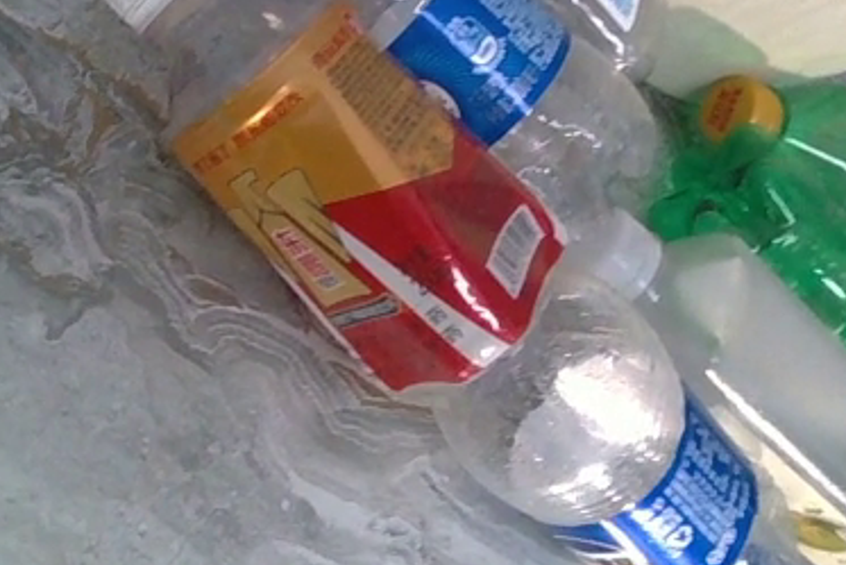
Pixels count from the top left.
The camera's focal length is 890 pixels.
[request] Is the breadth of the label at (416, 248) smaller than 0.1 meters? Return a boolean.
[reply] True
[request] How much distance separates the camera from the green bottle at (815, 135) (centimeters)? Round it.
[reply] 36 centimeters
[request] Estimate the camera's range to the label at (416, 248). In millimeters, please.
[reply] 205 millimeters
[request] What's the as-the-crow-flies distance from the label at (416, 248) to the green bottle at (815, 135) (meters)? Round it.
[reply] 0.22 meters
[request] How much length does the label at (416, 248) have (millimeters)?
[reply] 86 millimeters
